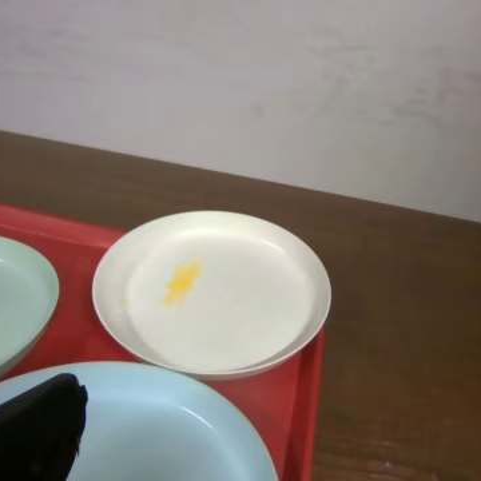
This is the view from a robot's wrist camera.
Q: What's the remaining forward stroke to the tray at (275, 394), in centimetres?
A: 15.3 cm more.
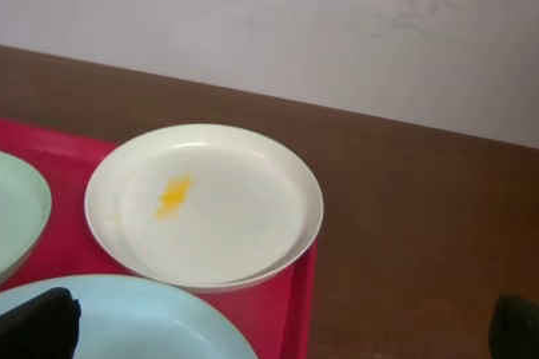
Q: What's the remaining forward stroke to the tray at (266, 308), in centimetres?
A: 15.2 cm more.
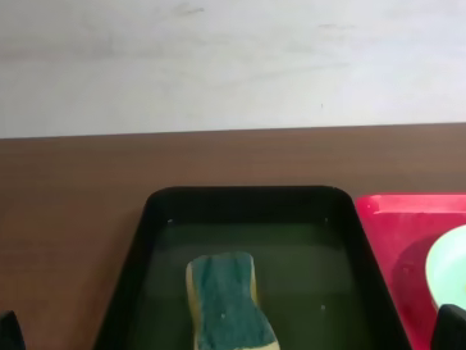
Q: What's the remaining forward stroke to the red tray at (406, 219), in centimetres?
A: 28.4 cm more.
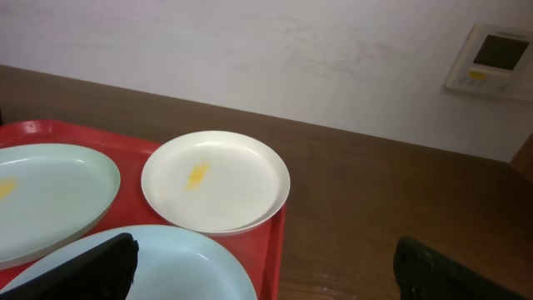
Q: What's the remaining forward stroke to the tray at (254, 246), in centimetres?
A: 15.2 cm more.
